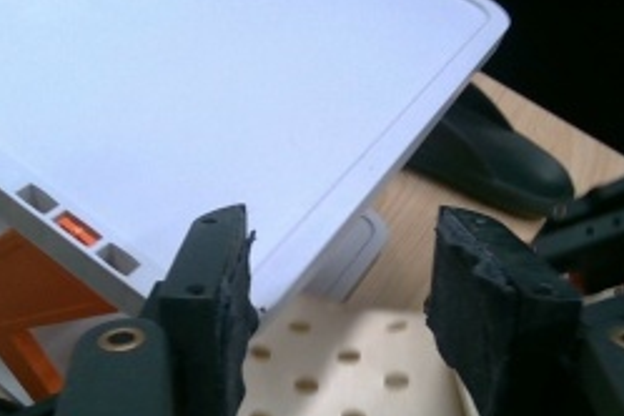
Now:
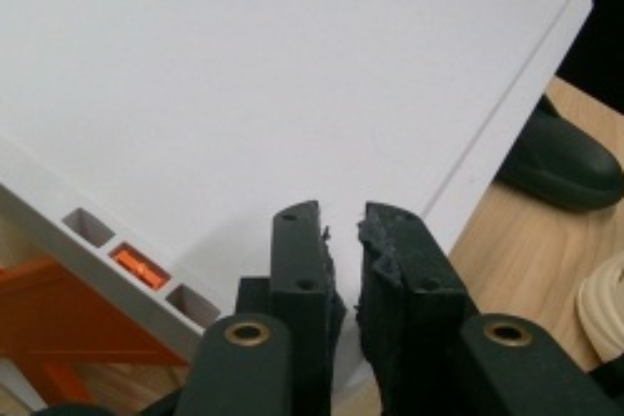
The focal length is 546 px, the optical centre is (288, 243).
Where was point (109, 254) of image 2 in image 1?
[52, 219]
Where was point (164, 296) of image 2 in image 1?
[96, 252]
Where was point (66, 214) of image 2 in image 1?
[20, 188]
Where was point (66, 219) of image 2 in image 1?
[20, 192]
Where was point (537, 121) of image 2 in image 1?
[492, 135]
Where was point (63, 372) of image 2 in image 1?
[29, 343]
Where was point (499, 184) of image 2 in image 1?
[455, 192]
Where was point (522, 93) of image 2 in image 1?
[428, 101]
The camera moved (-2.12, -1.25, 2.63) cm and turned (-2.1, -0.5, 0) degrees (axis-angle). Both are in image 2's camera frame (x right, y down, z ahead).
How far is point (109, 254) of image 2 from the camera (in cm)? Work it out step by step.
In image 1: (52, 219)
Lens distortion: small
Corrected for the turn = (52, 219) rotated by (2.1, 0.5, 0) degrees = (57, 199)
Parallax in y = 199 - 254 = -55 px
Pixels from centre = 199 - 243 = -44 px
Depth = (focal length × move down - pixels from centre × move ahead) / parallax = (546 × (-1.25) - (-44) × 2.63) / (-55) = (-682.5 - (-115.72)) / (-55) = -566.78 / (-55) = 10.3 cm
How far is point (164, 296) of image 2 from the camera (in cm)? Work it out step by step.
In image 1: (96, 252)
Lens distortion: small
Corrected for the turn = (96, 252) rotated by (2.1, 0.5, 0) degrees = (101, 232)
Parallax in y = 232 - 296 = -64 px
Pixels from centre = 232 - 243 = -11 px
Depth = (focal length × move down - pixels from centre × move ahead) / parallax = (546 × (-1.25) - (-11) × 2.63) / (-64) = (-682.5 - (-28.93)) / (-64) = -653.57 / (-64) = 10.2 cm
